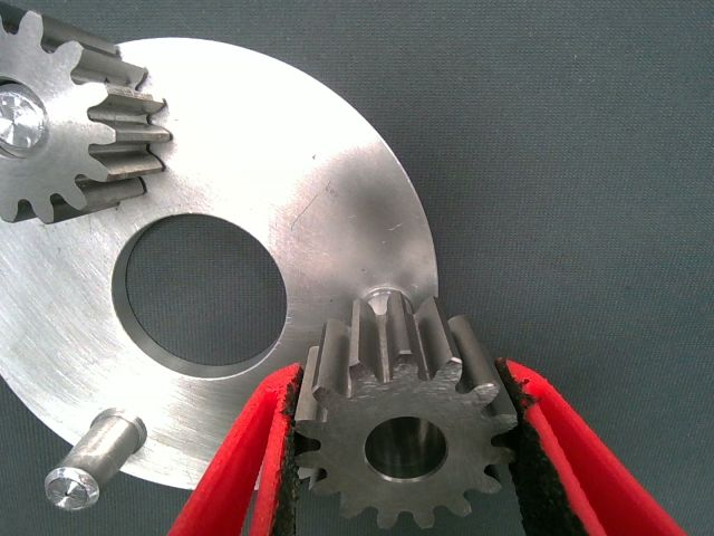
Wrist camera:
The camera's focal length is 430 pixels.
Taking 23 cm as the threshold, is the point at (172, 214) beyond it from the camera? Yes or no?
No
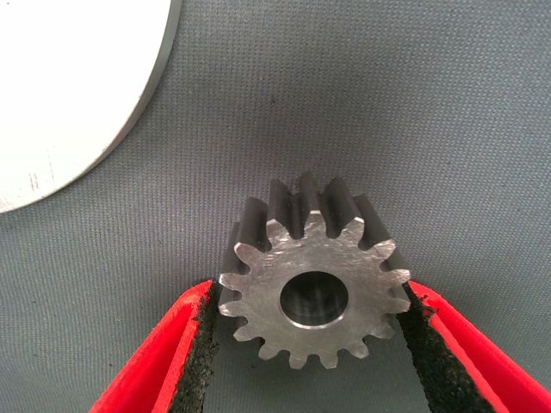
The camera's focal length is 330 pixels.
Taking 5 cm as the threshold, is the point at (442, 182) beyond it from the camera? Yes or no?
Yes
